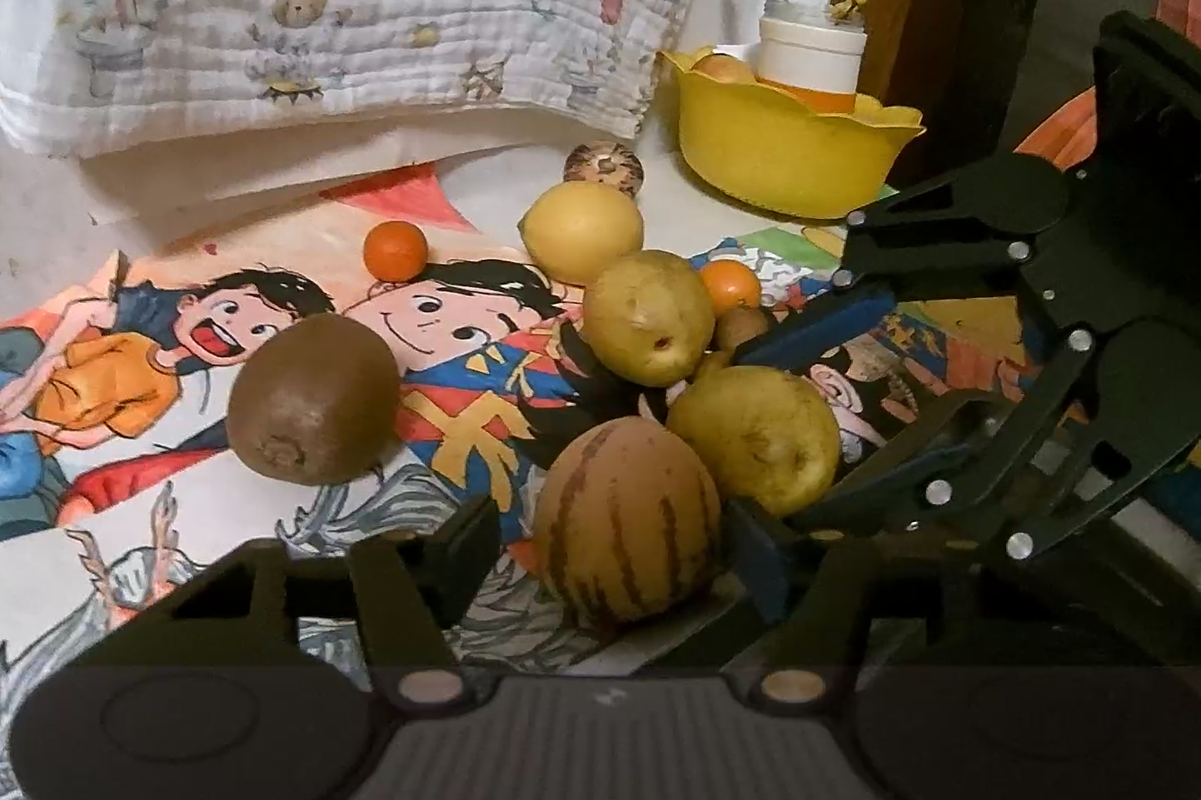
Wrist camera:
Operator: Suppose the picture is reflected across a vertical line. Would the striped tan melon then sit to the right or left of the brown kiwi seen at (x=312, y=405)?
A: left
B: right
Robot: A
Operator: If a tool sweeps the brown kiwi rightward in the camera image, does the brown kiwi get closer to the striped tan melon?
A: no
B: yes
Robot: B
